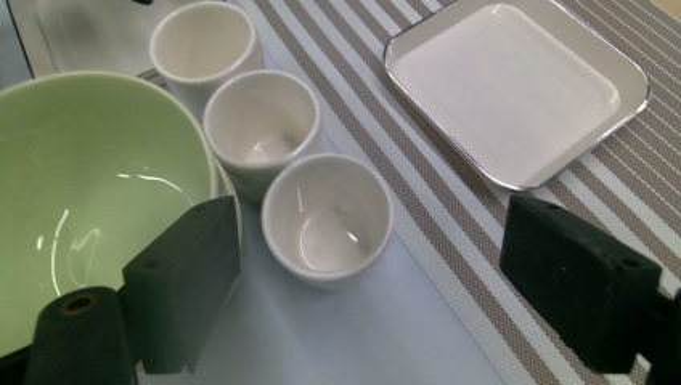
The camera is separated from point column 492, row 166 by 24.1 cm.
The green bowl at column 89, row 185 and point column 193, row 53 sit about 10.4 cm from each other.
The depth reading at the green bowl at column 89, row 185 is 19.5 cm.
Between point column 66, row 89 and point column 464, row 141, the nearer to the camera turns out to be point column 66, row 89.
